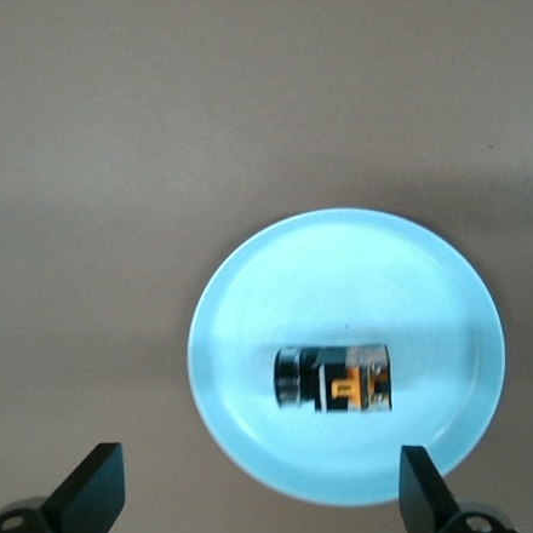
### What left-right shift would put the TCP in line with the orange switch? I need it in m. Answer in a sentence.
The TCP must translate sideways to align with the orange switch, by 0.035 meters to the right.

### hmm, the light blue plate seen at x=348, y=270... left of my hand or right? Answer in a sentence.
Measured against the claw, the light blue plate lies right.

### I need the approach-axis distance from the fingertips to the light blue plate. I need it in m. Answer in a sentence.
The forward offset of the light blue plate from the gripper's fingertips along the approach axis is 0.117 meters.

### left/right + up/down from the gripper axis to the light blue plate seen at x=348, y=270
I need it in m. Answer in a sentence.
The alignment correction needed for the light blue plate seen at x=348, y=270 in the gripper's own frame is 0.044 meters to the right and 0.066 meters up.

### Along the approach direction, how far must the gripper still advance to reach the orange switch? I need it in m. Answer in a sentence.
The fingertips would come level with the orange switch after a forward move of 0.098 meters.

